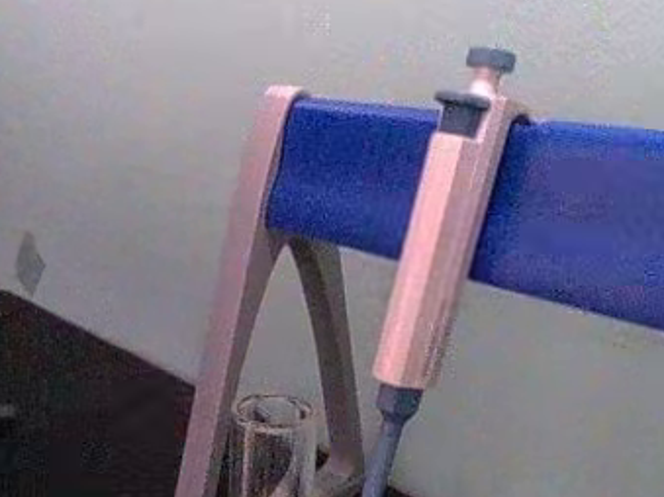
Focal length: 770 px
Question: What is the true 3D distance from pixel 73,229 to pixel 565,480? Answer in cm. Reply in plain English.
Answer: Roughly 52.4 centimetres in a straight line.

Question: Between pixel 159,325 and pixel 375,435, what's closest to the camera? Reply in plain English.
Answer: Pixel 375,435, by the look of it.

Question: What's nearer the camera in this picture, pixel 138,204 or pixel 565,480? Reply in plain English.
Answer: The nearer one is pixel 565,480.

Question: Depth of pixel 617,435 from the viewer? Answer in cm. Reply in plain English.
Answer: That's 43.3 centimetres.

Question: In three-dimensional space, how far apart are pixel 492,18 and pixel 617,435? Answer in cm. Reply in plain English.
Answer: Roughly 23.5 centimetres in a straight line.

Question: In the actual world, pixel 159,325 is how far from pixel 138,204? Answer in cm. Reply in plain English.
Answer: Somewhere around 11.3 centimetres.

Question: What's farther from the viewpoint: pixel 492,18 or pixel 73,229? Reply in plain English.
Answer: Pixel 73,229 is the farther one.

